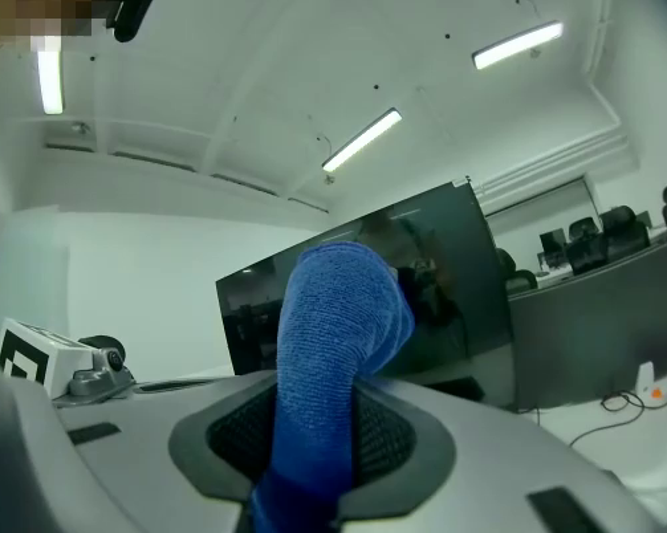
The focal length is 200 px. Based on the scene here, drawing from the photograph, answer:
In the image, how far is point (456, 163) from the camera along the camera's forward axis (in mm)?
2622

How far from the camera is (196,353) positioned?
1671mm

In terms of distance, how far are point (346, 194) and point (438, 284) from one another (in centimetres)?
404.5

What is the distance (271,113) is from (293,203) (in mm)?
1776

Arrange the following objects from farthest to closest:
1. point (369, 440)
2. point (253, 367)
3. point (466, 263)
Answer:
1. point (253, 367)
2. point (466, 263)
3. point (369, 440)

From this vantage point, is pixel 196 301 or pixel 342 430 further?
pixel 196 301

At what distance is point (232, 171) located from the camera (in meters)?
2.83

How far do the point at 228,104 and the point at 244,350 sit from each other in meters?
2.50

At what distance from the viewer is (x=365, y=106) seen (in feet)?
7.35

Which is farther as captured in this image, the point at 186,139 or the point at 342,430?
the point at 186,139

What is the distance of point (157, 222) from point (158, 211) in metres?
0.15

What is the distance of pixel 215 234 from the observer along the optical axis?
7.631ft

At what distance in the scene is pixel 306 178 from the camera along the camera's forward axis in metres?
3.23

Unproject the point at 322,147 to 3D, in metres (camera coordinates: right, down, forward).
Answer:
(-0.135, -1.820, 2.825)

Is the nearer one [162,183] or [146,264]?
[146,264]

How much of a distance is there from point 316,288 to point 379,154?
3636 millimetres

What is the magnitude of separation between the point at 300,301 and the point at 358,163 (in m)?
3.69

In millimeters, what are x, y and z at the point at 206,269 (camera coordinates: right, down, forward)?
(-1489, 32, 2078)

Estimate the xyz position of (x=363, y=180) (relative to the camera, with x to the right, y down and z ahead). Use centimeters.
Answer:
(60.4, -164.7, 371.6)

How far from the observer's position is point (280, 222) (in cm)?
327.7

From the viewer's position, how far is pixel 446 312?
0.891 ft

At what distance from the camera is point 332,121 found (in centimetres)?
239.5

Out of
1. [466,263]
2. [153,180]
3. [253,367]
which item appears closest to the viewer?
[466,263]
